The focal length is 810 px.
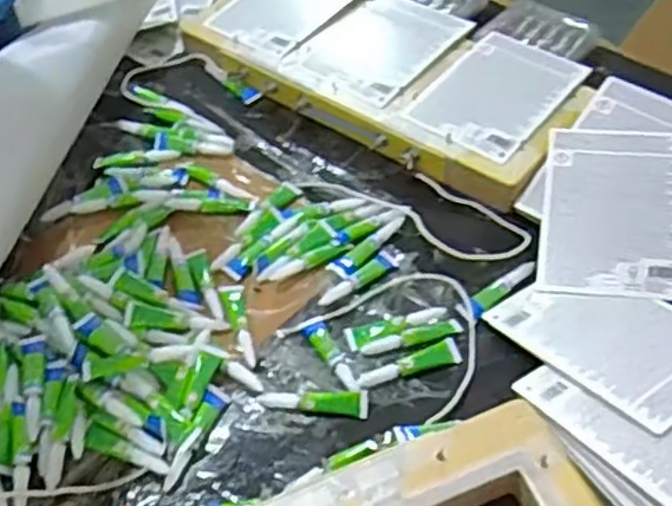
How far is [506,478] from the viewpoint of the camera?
56.1 centimetres

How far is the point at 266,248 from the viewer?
696 millimetres

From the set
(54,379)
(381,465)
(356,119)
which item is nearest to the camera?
(381,465)

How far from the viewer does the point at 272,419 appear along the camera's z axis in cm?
60.4

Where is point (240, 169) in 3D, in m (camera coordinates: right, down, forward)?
(-0.091, -0.079, 0.769)

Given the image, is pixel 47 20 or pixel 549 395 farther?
pixel 47 20

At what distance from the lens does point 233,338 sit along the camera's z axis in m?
0.637

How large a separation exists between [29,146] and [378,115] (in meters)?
0.315

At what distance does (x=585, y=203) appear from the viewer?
2.295 feet

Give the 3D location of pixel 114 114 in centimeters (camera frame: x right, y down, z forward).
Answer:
(-23.0, -14.4, 83.4)

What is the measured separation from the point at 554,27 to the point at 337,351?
0.464 metres

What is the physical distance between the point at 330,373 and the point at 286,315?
2.58 inches

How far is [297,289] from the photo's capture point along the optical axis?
2.234 ft

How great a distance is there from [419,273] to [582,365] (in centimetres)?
15.7

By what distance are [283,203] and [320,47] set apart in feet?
0.654

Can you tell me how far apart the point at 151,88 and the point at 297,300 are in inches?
13.18

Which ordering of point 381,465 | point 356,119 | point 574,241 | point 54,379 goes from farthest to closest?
point 356,119
point 574,241
point 54,379
point 381,465

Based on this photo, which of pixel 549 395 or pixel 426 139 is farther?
pixel 426 139

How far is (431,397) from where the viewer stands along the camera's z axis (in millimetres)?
615

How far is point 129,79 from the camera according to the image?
0.858 metres

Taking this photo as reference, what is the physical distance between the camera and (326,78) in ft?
2.650

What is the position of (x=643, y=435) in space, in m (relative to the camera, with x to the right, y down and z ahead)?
(0.202, 0.120, 0.538)

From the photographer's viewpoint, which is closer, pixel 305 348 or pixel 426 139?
pixel 305 348
